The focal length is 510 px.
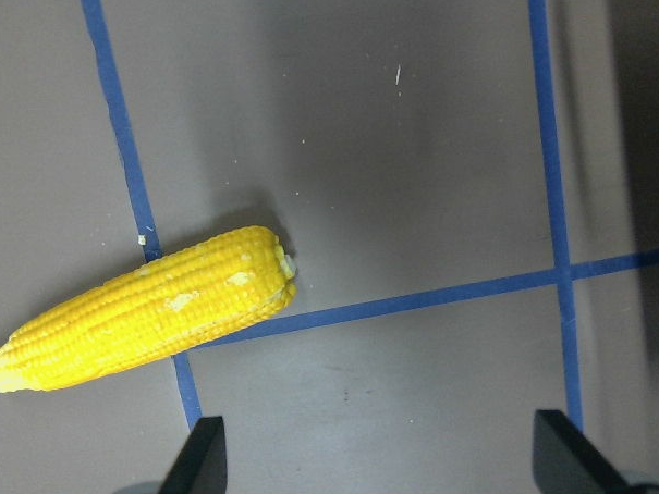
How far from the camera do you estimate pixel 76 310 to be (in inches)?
10.30

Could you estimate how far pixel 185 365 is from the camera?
309 mm

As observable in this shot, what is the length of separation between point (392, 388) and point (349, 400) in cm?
2.9

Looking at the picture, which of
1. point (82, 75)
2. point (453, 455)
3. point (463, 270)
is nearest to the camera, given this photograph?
point (82, 75)

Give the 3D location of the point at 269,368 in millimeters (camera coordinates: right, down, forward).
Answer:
(-37, 75, 314)

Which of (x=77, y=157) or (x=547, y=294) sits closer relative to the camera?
(x=77, y=157)

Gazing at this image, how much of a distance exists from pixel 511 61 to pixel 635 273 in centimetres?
15.5

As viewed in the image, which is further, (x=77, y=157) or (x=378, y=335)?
(x=378, y=335)

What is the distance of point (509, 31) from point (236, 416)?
0.922 ft

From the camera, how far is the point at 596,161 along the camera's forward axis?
30.0 centimetres

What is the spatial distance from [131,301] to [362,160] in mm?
146

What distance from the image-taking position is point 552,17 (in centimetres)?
28.3

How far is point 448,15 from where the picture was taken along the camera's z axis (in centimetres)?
27.9

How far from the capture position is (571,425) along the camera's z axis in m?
0.132

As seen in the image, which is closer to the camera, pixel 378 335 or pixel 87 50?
pixel 87 50

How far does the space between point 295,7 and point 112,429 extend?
273 millimetres

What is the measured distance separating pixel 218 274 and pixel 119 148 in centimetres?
9.7

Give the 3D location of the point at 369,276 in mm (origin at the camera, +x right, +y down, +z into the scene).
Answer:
(24, 18, 306)

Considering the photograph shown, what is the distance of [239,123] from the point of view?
0.934ft

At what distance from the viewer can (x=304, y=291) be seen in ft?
1.003

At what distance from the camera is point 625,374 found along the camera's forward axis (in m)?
0.330

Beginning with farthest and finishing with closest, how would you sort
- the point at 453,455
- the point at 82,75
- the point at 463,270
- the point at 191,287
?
the point at 453,455 → the point at 463,270 → the point at 82,75 → the point at 191,287

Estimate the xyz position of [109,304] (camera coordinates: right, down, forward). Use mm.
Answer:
(-111, 29, 258)
